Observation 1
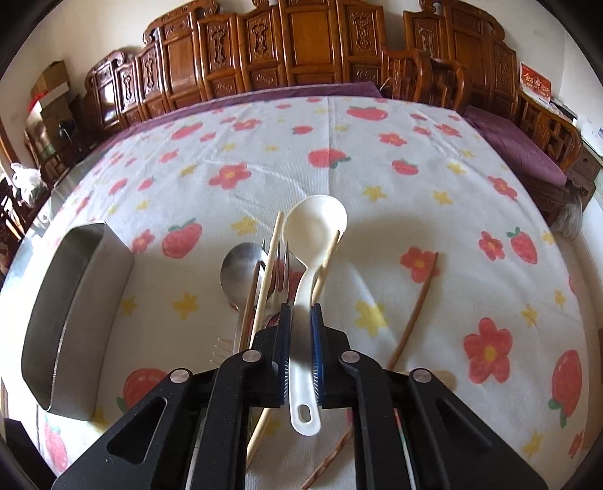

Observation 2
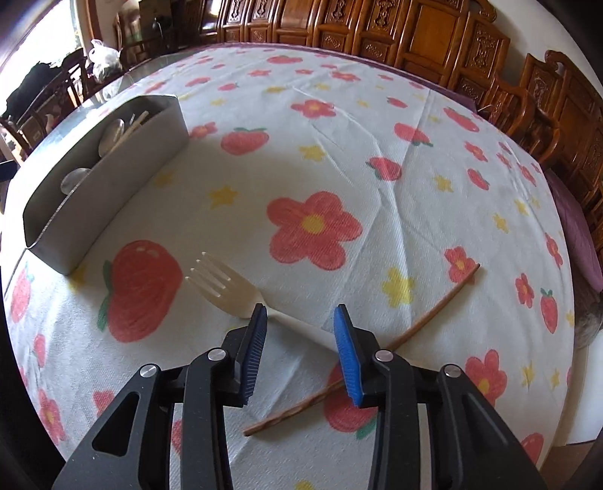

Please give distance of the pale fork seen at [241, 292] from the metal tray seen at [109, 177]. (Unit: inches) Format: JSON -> {"result_in": 6.1}
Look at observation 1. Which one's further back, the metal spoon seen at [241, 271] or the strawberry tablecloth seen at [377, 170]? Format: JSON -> {"result": "strawberry tablecloth"}
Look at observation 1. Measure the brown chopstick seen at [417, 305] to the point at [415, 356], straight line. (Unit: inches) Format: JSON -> {"result_in": 1.5}
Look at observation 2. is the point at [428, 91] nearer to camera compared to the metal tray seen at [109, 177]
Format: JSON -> {"result": false}
